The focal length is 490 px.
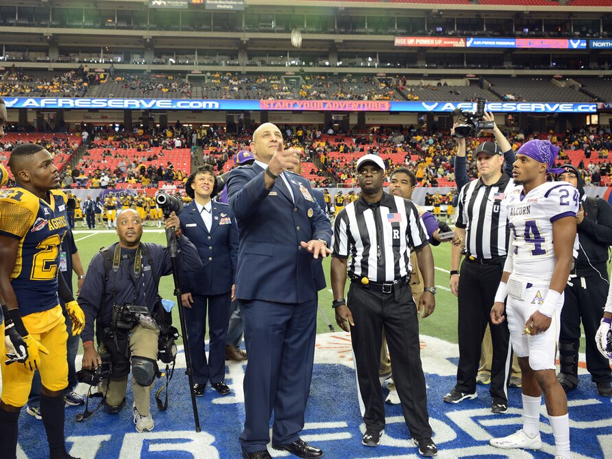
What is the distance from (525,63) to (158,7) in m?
34.0

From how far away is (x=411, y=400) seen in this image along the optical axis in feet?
12.1

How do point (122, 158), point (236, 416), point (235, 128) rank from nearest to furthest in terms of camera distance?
point (236, 416), point (122, 158), point (235, 128)

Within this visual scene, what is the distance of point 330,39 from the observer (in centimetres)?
4395

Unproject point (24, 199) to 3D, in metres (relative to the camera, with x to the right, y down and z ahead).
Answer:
(-1.78, -0.19, 3.00)

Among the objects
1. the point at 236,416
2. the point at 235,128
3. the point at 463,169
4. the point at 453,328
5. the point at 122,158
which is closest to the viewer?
the point at 236,416

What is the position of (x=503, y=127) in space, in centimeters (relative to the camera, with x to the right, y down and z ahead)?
(1687, -873, 4226)

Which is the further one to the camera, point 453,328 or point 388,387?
point 453,328

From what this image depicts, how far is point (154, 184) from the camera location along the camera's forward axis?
27.8 metres

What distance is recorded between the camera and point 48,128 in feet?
124

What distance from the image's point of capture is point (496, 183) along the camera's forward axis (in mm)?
4508

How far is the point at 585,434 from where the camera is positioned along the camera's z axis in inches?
148

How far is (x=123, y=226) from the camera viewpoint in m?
4.08

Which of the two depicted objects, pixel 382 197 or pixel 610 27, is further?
pixel 610 27

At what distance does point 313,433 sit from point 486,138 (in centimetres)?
334

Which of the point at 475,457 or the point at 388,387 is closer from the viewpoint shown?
the point at 475,457

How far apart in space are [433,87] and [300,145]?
46.5 ft

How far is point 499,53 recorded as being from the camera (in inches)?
1831

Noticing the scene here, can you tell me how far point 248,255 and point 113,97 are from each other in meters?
37.8

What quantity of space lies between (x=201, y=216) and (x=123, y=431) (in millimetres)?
2074

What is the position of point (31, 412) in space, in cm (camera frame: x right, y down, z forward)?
(-233, 155, 403)

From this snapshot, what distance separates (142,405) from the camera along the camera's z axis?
3.80m

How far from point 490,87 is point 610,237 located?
43128 mm
